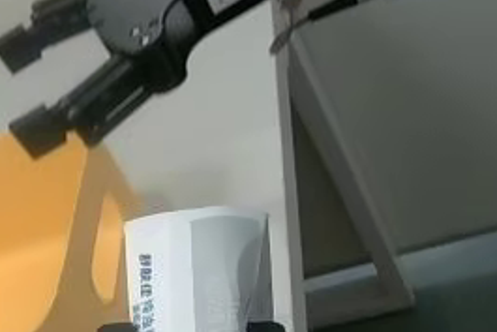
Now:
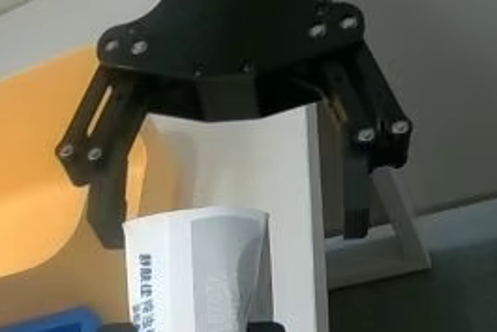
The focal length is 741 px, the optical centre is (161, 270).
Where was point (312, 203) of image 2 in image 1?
[292, 266]
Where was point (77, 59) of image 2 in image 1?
hidden
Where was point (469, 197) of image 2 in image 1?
[451, 236]
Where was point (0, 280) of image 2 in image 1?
out of view
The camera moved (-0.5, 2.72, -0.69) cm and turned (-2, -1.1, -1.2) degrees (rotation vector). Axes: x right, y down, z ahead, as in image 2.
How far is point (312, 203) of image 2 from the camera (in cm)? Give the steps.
Same point in image 1: (292, 266)
Lens distortion: small
Without the rotation = (292, 266) rotated by (2, 1.1, 1.2) degrees = (307, 243)
Shift in y = 243 - 203 = 40 px
Pixels from centre = 243 - 270 = -27 px
Depth = (focal length * move down - pixels from centre * move ahead) / shift = (741 * 2.72 - (-27) * (-0.69)) / 40 = (2015.52 - 18.63) / 40 = 1996.89 / 40 = 49.9 cm
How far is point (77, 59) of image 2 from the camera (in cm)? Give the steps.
Same point in image 1: hidden, so can't triangulate
Estimated depth ≈ 50.6 cm
